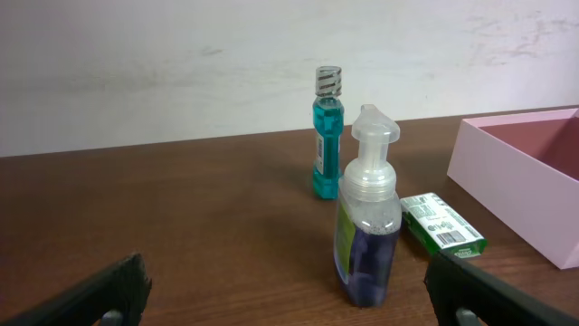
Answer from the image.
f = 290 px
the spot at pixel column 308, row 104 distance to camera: 62.1cm
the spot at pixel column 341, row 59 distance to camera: 58.4cm
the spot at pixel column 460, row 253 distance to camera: 30.5cm
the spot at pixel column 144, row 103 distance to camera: 57.1cm
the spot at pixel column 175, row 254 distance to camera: 33.7cm
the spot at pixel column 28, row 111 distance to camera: 54.7cm
